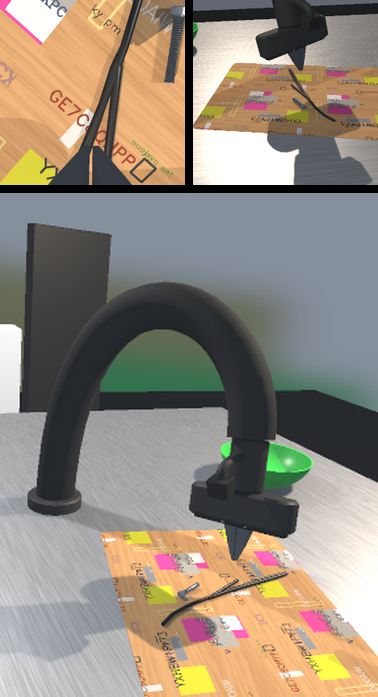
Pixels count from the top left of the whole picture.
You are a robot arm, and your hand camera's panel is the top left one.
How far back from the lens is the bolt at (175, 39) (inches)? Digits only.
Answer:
5.2
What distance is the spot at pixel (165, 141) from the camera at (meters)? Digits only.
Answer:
0.148
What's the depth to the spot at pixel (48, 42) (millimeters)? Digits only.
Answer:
148
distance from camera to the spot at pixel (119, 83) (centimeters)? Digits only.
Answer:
14.2
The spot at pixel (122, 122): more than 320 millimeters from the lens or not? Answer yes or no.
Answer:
no
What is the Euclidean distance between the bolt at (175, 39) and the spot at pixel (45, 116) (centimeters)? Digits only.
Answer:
8.6
